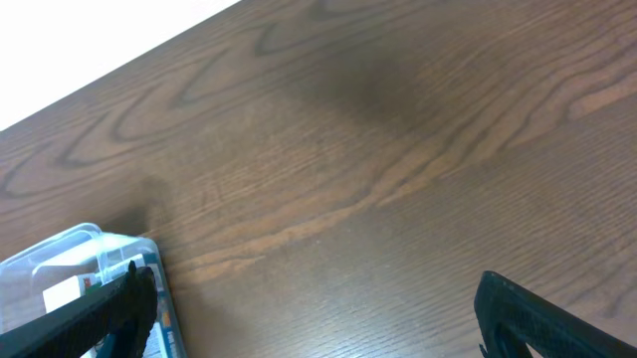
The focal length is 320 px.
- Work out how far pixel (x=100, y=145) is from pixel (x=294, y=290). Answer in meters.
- Best guess: 0.351 meters.
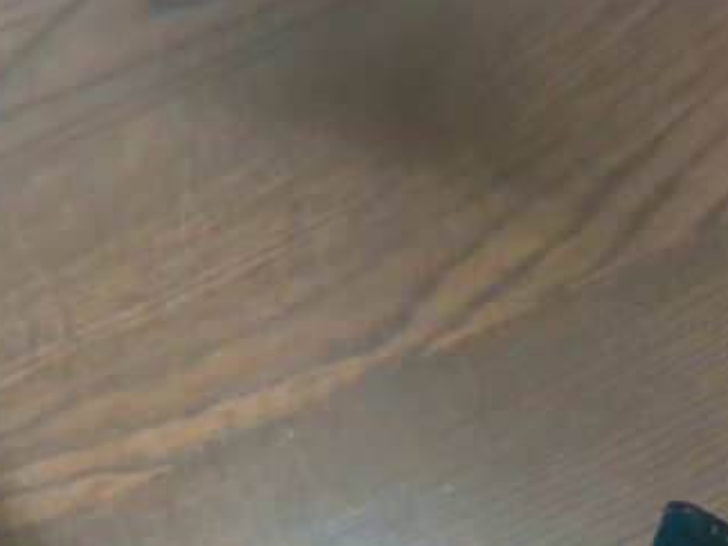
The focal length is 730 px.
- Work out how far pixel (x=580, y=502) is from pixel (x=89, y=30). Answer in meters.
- Best guess: 0.376 meters.
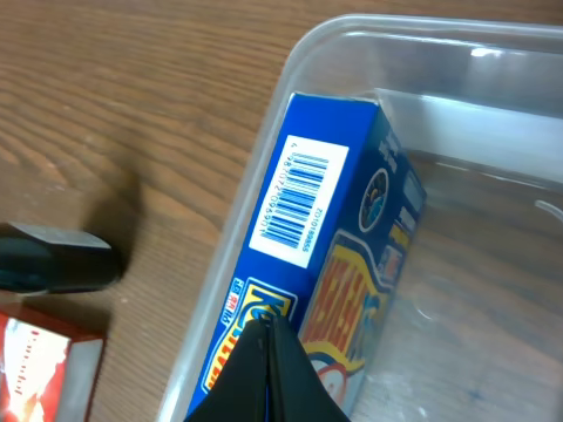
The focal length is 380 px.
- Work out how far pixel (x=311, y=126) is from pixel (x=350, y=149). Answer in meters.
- Best guess: 0.013 meters.
